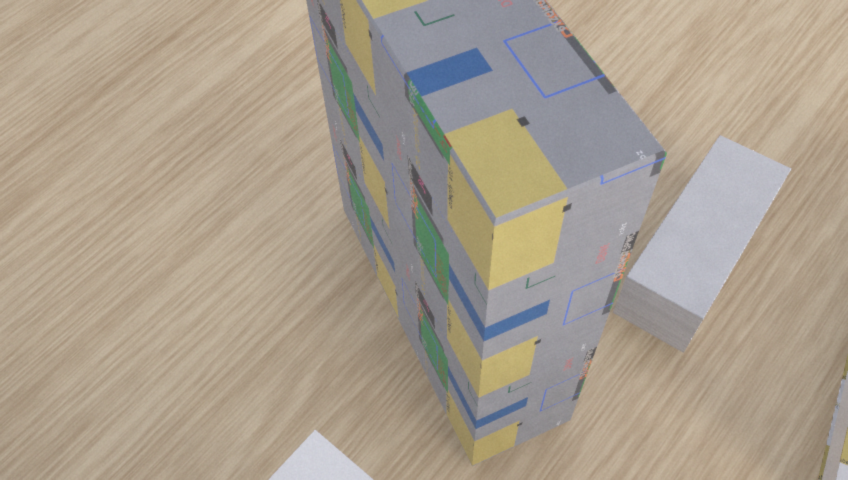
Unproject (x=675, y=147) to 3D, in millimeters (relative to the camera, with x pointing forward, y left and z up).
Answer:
(490, -147, 54)

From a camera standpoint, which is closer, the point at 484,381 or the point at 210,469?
the point at 484,381

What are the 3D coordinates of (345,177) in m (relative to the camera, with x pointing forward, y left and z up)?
(0.420, 0.039, 0.031)

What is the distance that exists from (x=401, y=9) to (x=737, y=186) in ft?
0.791

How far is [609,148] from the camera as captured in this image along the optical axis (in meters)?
0.228

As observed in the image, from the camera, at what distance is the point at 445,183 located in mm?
247

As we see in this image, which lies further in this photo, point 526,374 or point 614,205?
point 526,374

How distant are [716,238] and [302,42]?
0.287 metres

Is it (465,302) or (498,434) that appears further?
(498,434)

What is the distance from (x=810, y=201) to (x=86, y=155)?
16.39 inches

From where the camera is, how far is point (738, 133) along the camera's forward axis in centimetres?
49.4

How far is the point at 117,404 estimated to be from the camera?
41.2 cm

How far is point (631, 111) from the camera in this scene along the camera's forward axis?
23.5 cm

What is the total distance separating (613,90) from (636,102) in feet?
0.927

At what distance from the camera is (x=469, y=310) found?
27.9 centimetres

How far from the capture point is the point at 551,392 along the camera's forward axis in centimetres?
35.4

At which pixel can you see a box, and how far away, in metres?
(486, 195), 0.220 metres

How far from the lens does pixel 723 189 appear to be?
1.399 feet
